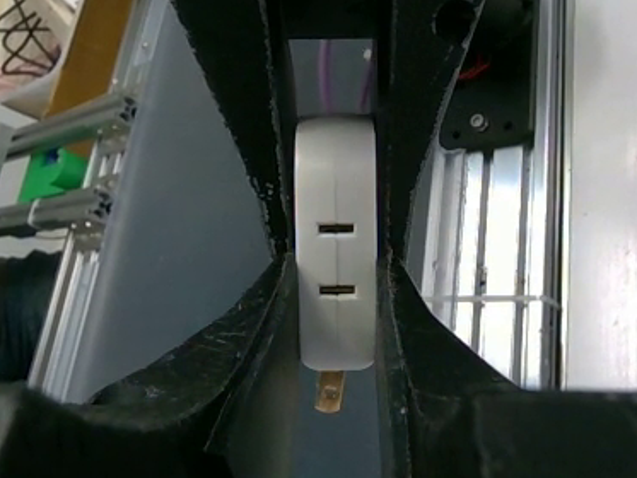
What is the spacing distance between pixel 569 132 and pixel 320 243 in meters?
0.343

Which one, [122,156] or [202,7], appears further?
[122,156]

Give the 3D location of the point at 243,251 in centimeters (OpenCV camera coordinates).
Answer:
(-6.5, 1.0, 60.1)

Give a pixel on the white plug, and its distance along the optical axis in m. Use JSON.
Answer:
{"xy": [333, 273], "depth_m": 0.134}

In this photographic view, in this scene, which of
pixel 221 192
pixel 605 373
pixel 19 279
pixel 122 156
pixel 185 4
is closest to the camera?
pixel 185 4

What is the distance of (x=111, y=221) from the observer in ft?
2.480

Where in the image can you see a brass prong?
(332, 395)

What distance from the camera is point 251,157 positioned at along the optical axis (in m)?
0.141

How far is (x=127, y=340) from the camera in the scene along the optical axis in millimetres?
673

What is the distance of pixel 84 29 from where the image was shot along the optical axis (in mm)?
1130

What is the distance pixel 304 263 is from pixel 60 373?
0.662 m

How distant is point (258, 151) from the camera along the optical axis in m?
0.139

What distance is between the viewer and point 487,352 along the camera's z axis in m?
0.422

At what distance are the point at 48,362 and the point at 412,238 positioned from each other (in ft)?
1.520

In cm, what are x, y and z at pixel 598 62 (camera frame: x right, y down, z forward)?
(18.7, -11.8, 42.8)

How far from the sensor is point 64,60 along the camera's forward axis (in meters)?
1.120

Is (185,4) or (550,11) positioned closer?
(185,4)

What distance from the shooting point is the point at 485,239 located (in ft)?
1.458

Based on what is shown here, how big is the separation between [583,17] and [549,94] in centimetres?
6.2
